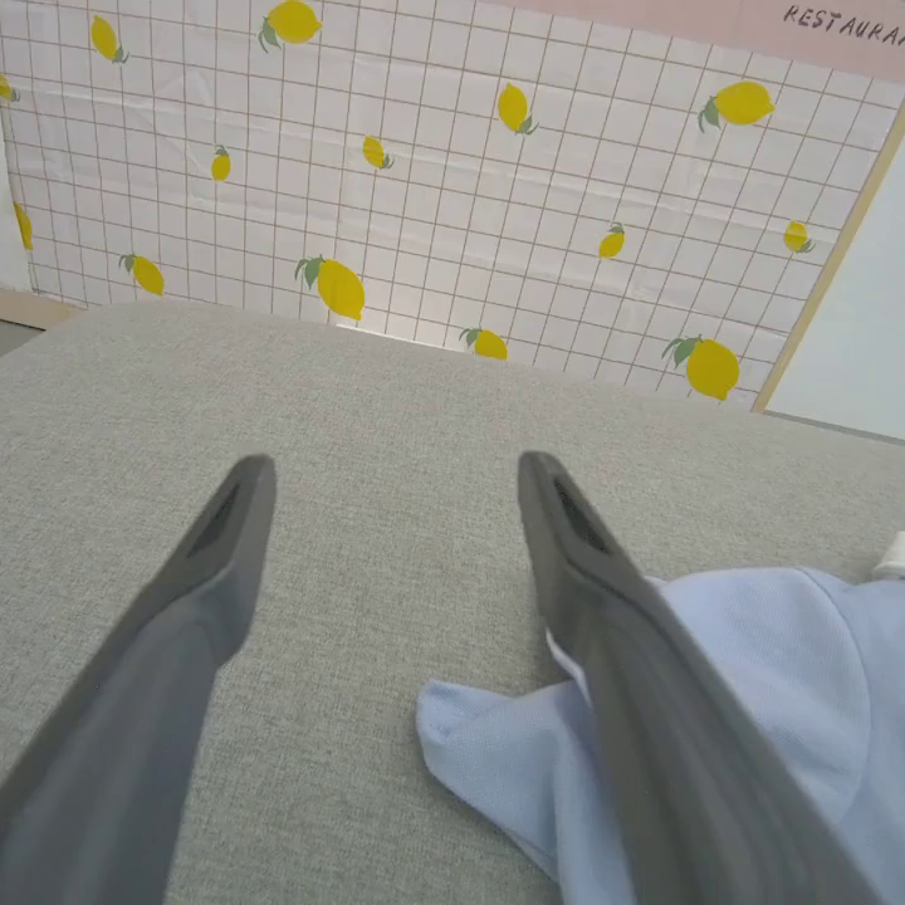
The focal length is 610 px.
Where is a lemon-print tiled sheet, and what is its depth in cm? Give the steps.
Location: (521, 184)
Edges: (3, 110), (836, 240)
Size in the image = sqrt((836 - 3)^2 + (240 - 110)^2) = 843 px
Physical size: about 122.9 cm
Depth = focal length * physical size / size in the image = 610 * 122.9 / 843 = 88.9 cm
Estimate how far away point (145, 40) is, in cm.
84.8
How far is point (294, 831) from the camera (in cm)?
17.5
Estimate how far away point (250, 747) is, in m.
0.192
